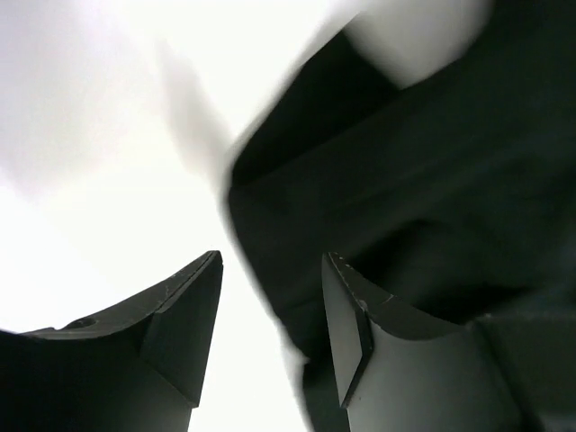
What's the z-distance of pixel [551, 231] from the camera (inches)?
Roughly 8.2 inches.

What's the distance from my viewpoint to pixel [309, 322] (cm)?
Estimated at 22.6 centimeters.

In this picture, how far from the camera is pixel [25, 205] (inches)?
It's 6.4 inches away.

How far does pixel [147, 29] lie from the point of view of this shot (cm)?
The depth is 14.9 centimeters.

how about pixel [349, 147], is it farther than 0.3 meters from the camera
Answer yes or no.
No.

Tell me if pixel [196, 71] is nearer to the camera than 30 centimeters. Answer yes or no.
Yes.

